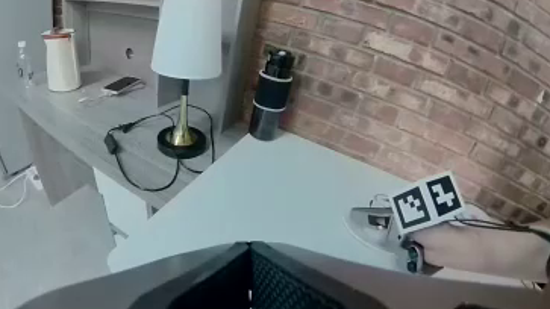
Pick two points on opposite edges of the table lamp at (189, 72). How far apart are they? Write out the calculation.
Physical size ≈ 13.0 cm
Opposite edges: (154, 70), (217, 75)
Apparent size = sqrt((217 - 154)^2 + (75 - 70)^2) = 63 px
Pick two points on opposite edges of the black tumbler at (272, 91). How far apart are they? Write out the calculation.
Physical size ≈ 25.4 cm
Opposite edges: (261, 140), (282, 50)
Apparent size = sqrt((282 - 261)^2 + (140 - 50)^2) = 92 px
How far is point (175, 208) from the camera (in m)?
0.398
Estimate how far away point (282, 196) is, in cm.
48.2
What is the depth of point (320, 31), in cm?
58.5
